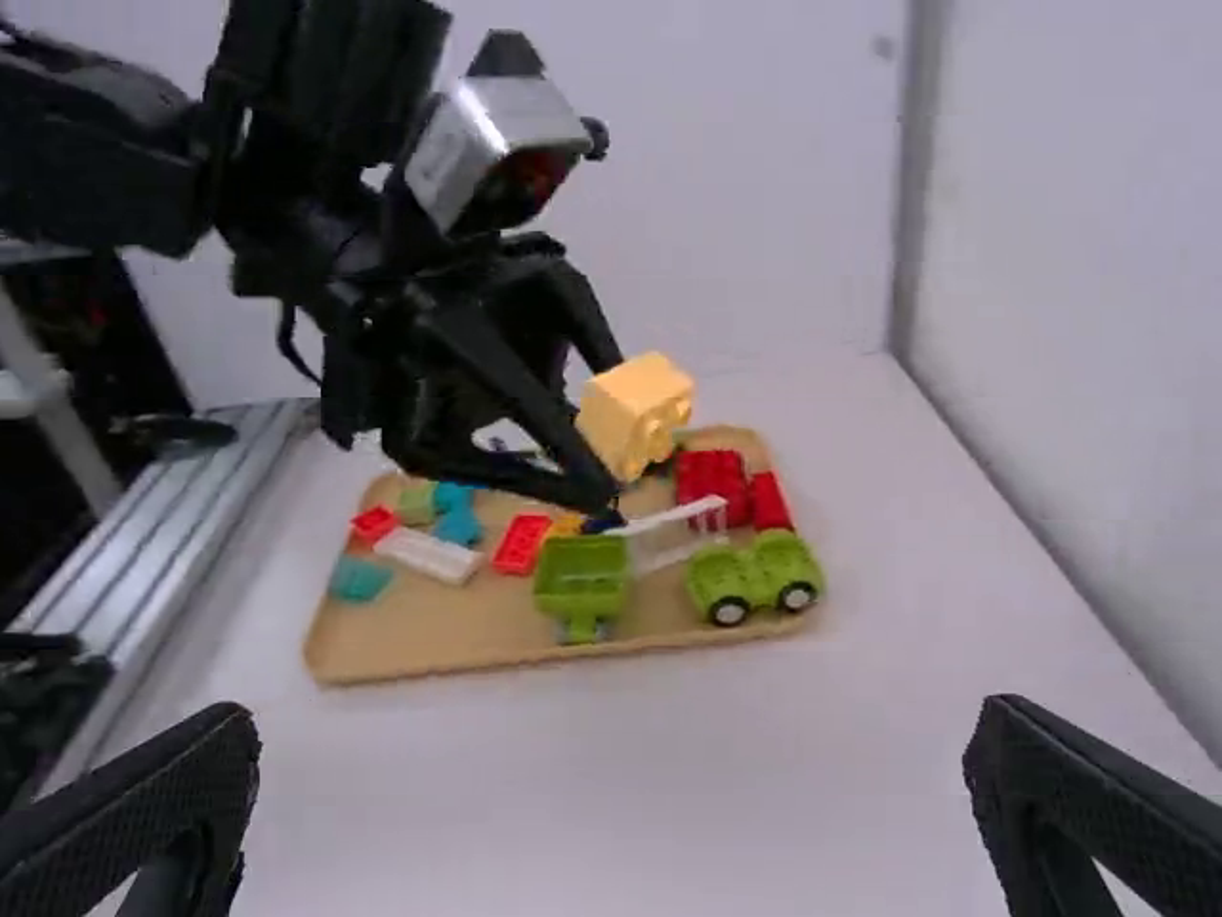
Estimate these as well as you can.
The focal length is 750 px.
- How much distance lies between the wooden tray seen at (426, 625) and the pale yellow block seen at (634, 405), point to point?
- 39.2cm.
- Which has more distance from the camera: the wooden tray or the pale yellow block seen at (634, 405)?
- The wooden tray.
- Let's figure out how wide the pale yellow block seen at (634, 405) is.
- 3.9cm.
